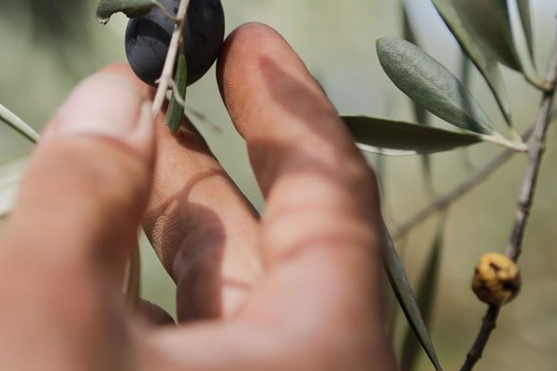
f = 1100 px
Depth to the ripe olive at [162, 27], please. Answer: 6.8 inches
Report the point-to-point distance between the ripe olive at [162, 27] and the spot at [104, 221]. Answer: 2.2 inches
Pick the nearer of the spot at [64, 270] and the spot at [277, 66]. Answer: the spot at [64, 270]
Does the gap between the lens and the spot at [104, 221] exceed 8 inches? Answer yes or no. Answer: no
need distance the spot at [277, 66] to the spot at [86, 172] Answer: 1.8 inches
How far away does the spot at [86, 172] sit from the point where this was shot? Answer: 5.1 inches
